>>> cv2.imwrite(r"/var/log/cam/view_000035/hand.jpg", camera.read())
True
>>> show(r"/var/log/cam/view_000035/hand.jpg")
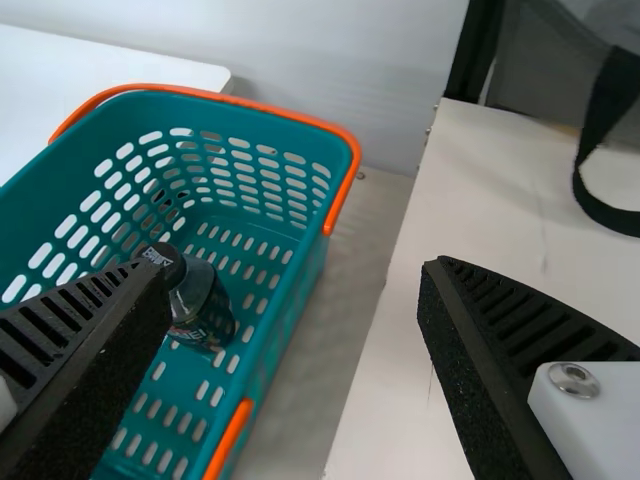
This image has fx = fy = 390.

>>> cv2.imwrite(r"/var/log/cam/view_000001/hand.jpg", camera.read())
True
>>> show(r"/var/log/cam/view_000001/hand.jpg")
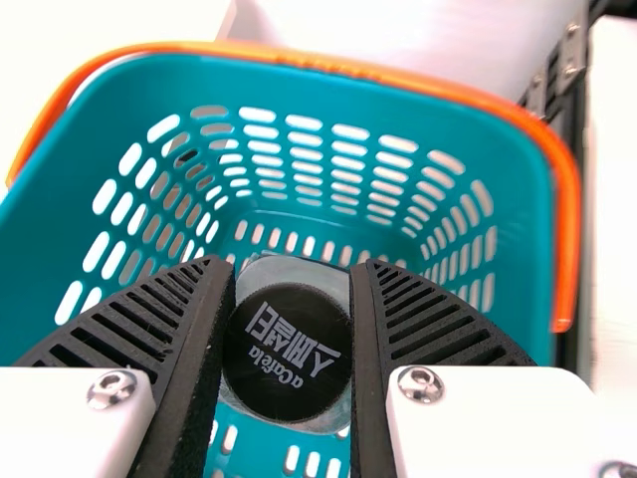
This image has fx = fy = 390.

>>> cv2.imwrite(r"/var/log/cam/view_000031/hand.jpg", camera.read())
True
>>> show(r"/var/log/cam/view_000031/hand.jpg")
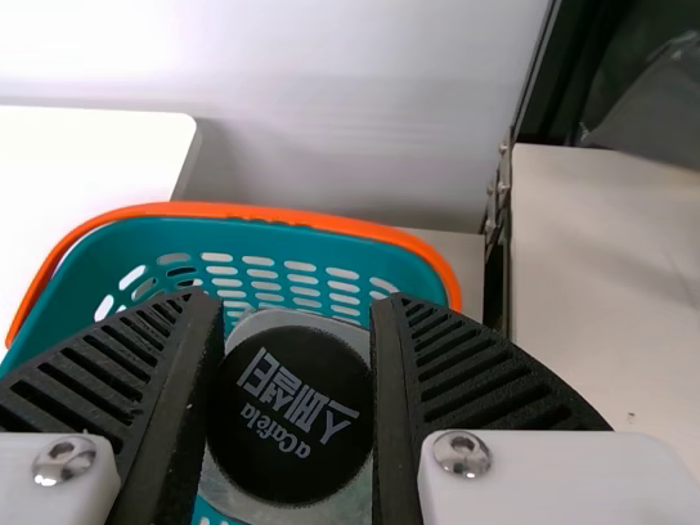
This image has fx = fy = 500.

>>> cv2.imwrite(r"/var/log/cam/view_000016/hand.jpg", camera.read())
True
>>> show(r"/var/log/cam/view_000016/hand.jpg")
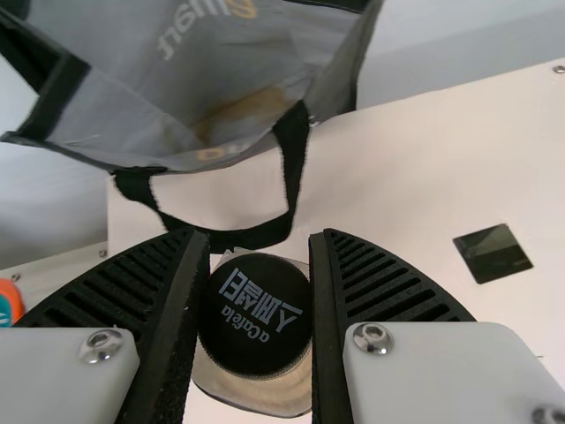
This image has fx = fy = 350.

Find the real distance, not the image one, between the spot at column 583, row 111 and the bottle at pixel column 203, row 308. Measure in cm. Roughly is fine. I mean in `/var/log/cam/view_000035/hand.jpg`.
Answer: 39 cm.
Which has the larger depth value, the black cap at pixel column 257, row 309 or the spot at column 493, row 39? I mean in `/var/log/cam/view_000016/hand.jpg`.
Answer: The spot at column 493, row 39.
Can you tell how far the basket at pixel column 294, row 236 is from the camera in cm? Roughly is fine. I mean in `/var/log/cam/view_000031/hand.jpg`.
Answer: 36 cm.
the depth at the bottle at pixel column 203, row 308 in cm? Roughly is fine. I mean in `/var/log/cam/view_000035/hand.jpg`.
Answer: 35 cm.
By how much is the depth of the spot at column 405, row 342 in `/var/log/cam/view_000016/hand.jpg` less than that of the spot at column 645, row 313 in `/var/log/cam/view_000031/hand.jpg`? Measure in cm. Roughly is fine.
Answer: 29 cm.
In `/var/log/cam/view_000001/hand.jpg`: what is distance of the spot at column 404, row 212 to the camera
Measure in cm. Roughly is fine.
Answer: 33 cm.
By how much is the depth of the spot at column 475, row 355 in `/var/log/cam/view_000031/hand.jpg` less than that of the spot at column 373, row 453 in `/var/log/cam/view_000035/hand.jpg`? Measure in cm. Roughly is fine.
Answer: 17 cm.
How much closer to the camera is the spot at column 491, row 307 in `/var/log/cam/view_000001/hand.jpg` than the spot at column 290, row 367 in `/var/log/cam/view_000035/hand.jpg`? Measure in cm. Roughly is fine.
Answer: 23 cm.
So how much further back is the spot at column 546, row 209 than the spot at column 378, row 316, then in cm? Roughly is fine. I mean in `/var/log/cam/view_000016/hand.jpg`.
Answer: 28 cm.
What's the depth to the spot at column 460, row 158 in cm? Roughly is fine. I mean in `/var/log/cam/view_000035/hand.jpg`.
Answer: 40 cm.
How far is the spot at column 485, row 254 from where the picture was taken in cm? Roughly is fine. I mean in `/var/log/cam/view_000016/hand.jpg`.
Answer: 35 cm.
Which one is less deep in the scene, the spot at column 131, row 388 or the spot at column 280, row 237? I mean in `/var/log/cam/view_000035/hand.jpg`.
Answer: The spot at column 131, row 388.
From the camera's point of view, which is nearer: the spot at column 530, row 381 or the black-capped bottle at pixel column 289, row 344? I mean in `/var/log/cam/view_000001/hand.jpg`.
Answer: The spot at column 530, row 381.
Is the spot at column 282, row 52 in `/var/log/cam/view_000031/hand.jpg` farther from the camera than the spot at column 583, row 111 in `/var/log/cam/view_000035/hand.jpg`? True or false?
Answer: True.
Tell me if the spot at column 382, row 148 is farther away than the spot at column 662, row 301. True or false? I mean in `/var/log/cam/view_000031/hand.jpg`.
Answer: True.
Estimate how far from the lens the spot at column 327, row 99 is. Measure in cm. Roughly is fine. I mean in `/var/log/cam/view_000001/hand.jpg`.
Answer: 25 cm.
